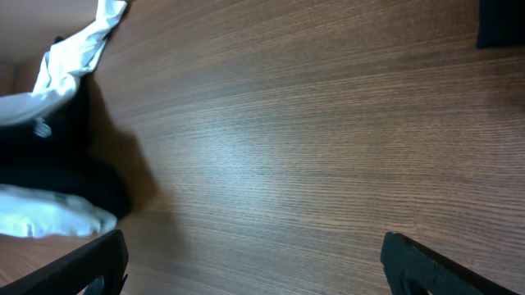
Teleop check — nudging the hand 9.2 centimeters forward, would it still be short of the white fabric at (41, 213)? yes
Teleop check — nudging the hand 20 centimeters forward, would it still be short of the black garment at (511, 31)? no
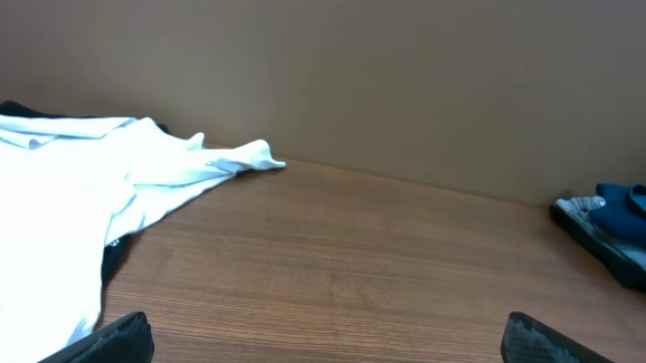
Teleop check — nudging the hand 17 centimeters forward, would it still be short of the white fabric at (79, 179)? yes
